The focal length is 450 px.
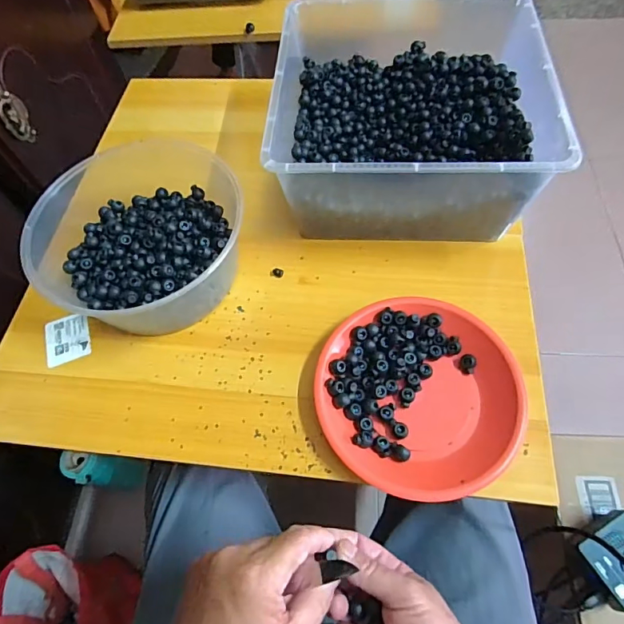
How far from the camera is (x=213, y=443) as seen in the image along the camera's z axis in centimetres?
45.0

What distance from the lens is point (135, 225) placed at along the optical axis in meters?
0.52

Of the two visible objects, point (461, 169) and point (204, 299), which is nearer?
point (461, 169)

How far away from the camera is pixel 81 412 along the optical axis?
0.47 m

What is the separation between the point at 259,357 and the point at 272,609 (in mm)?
245

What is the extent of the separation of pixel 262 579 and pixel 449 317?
11.80 inches

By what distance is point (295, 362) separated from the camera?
48.2 cm

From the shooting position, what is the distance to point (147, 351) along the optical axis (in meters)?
0.50

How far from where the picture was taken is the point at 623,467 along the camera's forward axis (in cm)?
59.0

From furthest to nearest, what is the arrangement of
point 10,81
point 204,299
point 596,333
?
1. point 596,333
2. point 10,81
3. point 204,299

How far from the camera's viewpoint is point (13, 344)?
0.51 m

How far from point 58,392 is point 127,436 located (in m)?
0.10

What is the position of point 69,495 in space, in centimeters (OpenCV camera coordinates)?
(-46.7, 35.2, 86.5)

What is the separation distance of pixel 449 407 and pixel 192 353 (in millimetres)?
277

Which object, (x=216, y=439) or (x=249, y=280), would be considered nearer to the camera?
(x=216, y=439)

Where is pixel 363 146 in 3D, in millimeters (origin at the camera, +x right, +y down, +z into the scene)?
(67, -220, 584)

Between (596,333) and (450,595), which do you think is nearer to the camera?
(450,595)

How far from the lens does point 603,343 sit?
41.30 inches

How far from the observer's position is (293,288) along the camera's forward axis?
52.4 centimetres

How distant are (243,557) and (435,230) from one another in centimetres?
39.0

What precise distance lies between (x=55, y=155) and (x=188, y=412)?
1.616 feet

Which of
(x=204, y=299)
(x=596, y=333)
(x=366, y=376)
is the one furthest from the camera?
(x=596, y=333)

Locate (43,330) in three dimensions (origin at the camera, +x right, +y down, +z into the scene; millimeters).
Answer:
(-315, 21, 520)
